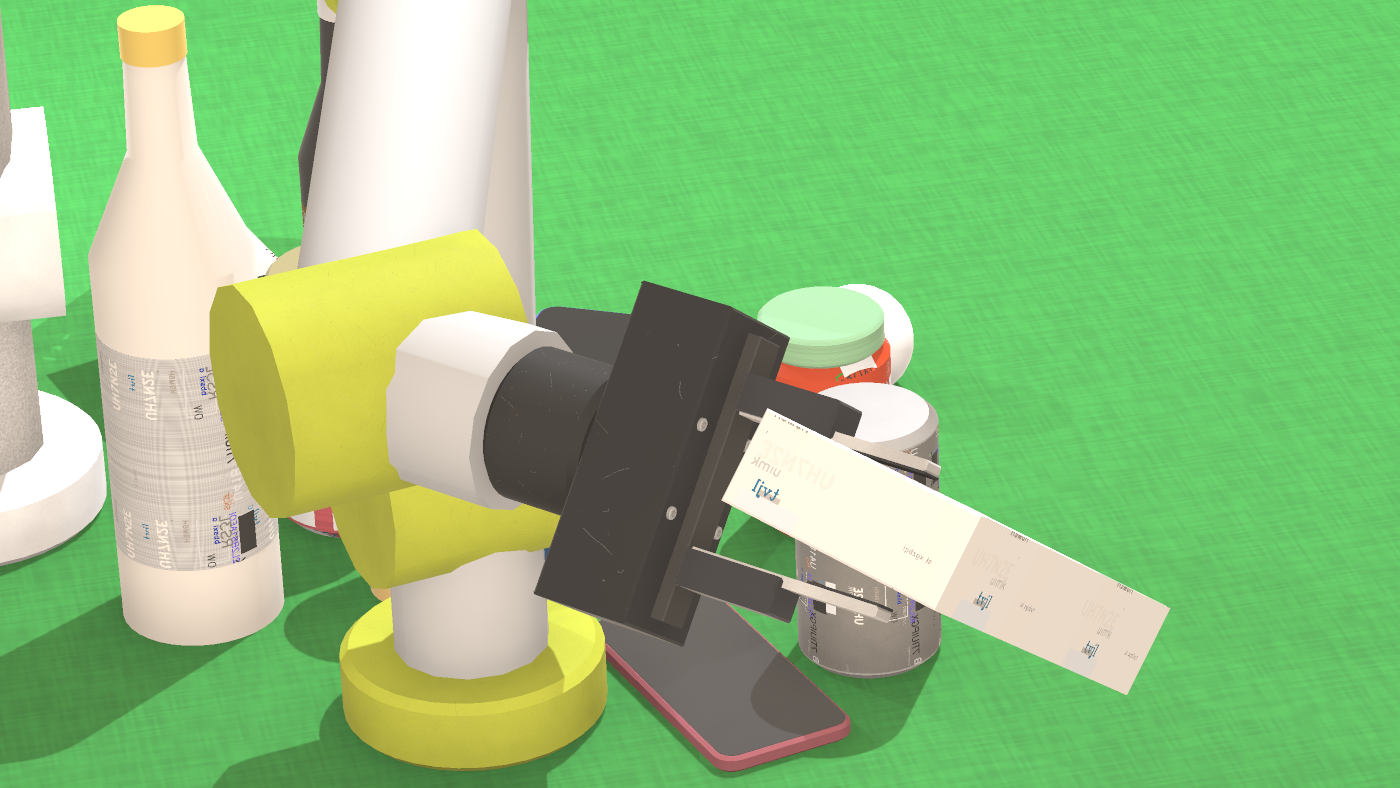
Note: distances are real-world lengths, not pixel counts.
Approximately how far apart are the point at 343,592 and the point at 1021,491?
1.096 feet

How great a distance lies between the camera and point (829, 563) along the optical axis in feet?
7.68

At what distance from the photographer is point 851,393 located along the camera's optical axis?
235.4 centimetres

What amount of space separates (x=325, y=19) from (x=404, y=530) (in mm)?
367

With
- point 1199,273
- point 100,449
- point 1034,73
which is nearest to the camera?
point 100,449

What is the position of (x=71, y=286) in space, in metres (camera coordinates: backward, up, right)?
(-2.754, 0.057, -0.333)

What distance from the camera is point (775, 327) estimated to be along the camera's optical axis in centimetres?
244.3

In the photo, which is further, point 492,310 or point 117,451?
point 117,451

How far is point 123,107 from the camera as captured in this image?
2.96m

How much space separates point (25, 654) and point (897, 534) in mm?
759

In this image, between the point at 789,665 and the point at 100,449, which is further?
the point at 100,449

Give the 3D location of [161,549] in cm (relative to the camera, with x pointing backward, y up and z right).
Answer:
(-239.4, -7.2, -24.8)

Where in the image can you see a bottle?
[161,366]

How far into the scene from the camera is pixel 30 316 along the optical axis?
2.46 metres

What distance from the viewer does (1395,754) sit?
7.531ft

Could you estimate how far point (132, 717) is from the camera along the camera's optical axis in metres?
2.36

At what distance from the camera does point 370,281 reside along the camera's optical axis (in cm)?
194.3

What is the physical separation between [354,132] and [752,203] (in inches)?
32.06
